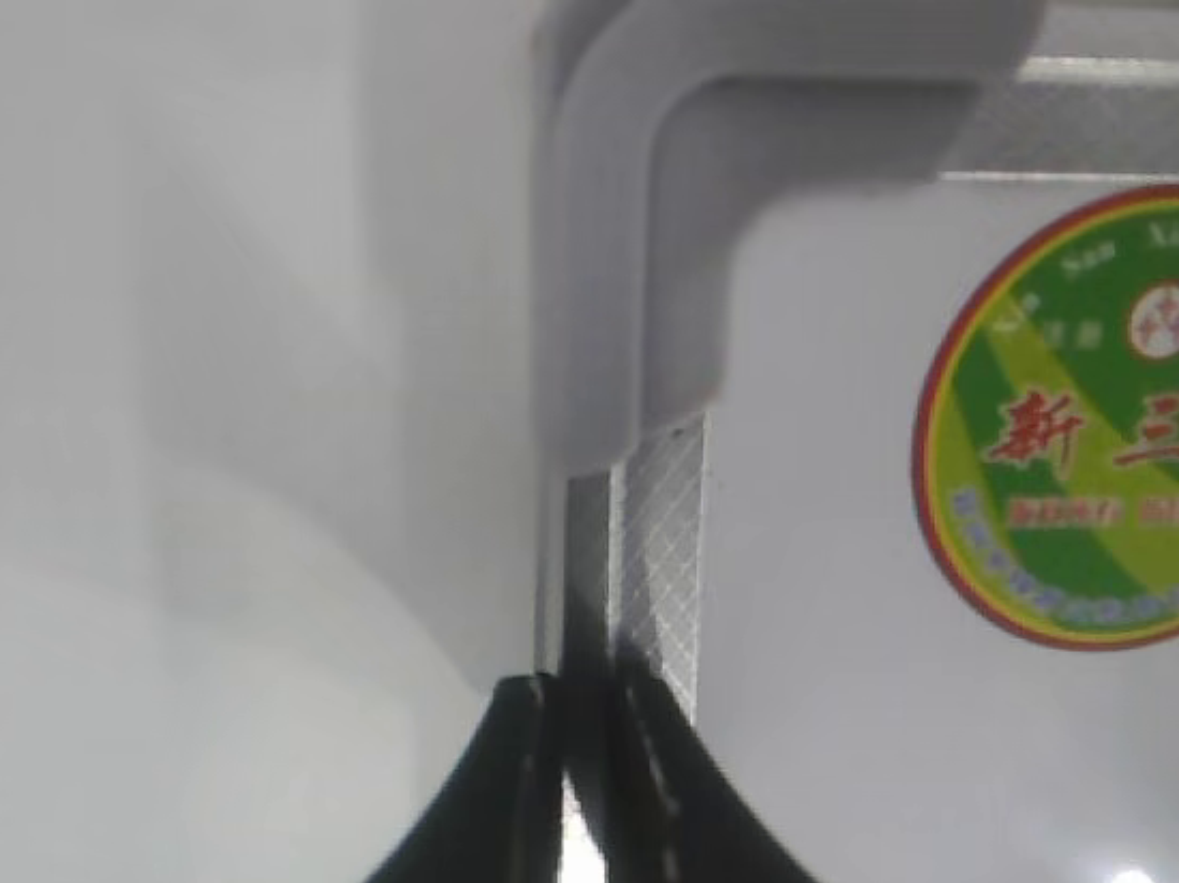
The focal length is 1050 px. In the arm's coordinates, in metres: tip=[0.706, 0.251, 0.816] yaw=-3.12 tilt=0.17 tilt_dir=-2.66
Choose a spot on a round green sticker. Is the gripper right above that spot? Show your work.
Round green sticker: pixel (1085, 416)
Spot straight below the gripper: (575, 748)
Gap right in the picture: about 0.059 m
Gap up in the picture: about 0.041 m
Picture right, in the arm's axes = (cos(yaw), sin(yaw)) = (cos(-3.12), sin(-3.12)) = (-1.000, -0.022)
Picture up, in the arm's axes = (-sin(yaw), cos(yaw)) = (0.022, -1.000)
Move = gap right * picture right + gap up * picture up = 0.059 * (-1.000, -0.022) + 0.041 * (0.022, -1.000) = (-0.058, -0.042) m
Goal = tip + move = (0.706, 0.251) + (-0.058, -0.042) = (0.648, 0.209) m
Distance to move = sqrt((-0.058)^2 + (-0.042)^2) = 0.072 m
Lined up (within 0.02 m)? 0.072 >= 0.02, so no
